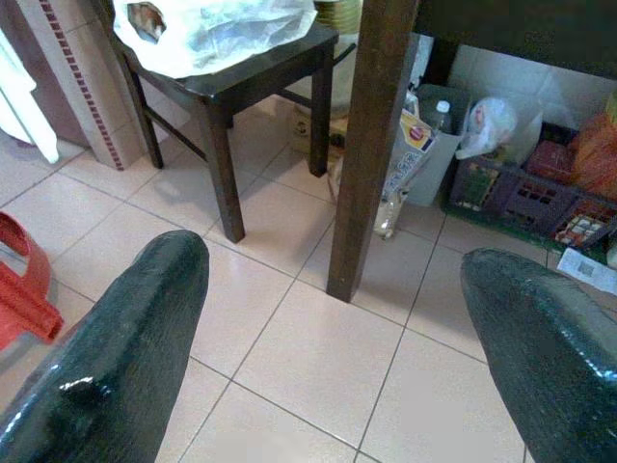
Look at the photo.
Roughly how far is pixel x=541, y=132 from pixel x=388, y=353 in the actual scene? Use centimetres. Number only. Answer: 73
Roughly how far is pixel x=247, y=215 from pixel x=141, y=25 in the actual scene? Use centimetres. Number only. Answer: 52
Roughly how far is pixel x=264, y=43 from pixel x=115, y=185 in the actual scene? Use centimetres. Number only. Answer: 62
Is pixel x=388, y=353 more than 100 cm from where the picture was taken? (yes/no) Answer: No
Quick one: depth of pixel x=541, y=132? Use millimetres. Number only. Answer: 1063
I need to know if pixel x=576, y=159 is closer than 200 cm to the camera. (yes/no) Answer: Yes
